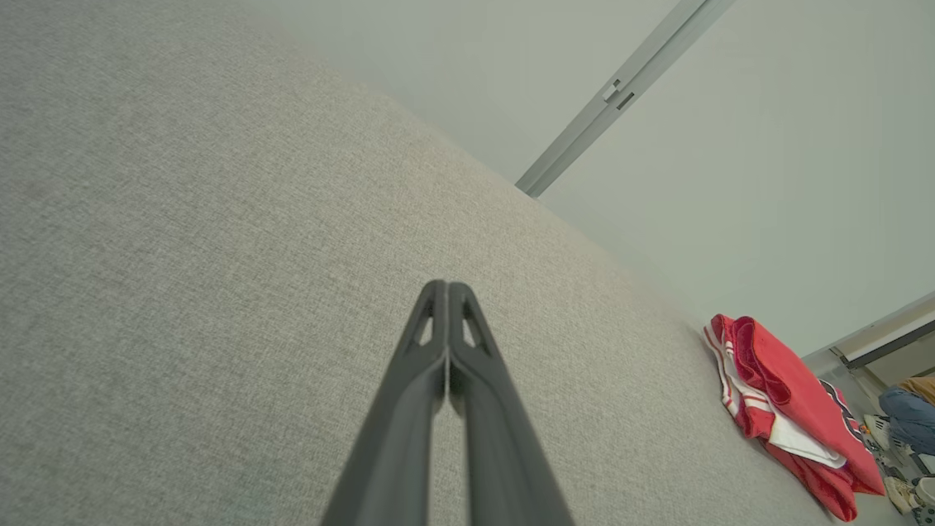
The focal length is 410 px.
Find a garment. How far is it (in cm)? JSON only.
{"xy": [807, 399], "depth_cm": 40.0}
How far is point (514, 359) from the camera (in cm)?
25.6
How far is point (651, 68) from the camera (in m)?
0.65
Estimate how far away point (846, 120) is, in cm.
66.9
